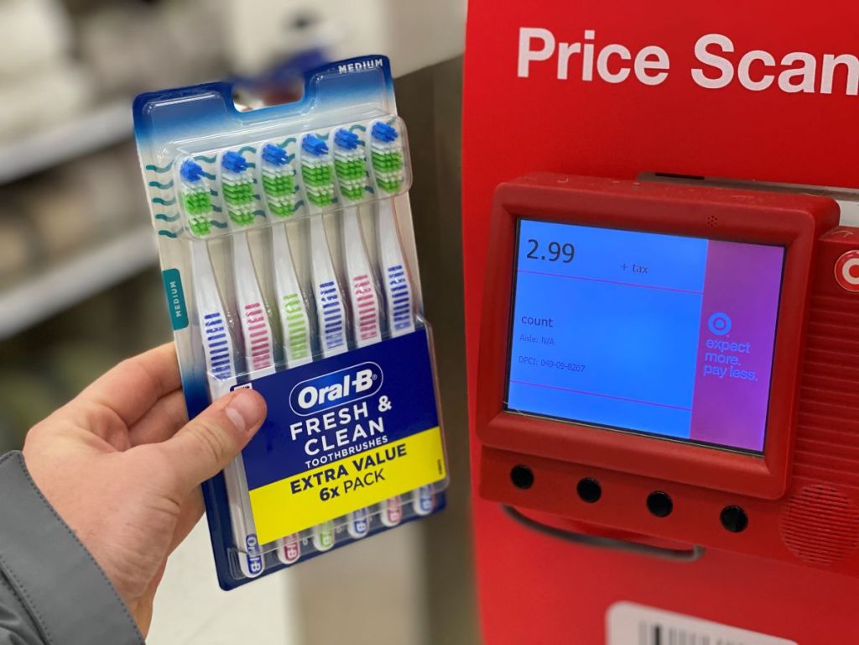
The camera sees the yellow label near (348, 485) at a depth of 68.4 cm.
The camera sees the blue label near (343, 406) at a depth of 67.6 cm.
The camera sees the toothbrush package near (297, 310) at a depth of 66.6 cm.
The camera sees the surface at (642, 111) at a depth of 63.4 cm.
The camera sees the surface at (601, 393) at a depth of 62.9 cm.
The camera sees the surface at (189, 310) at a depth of 65.4 cm.
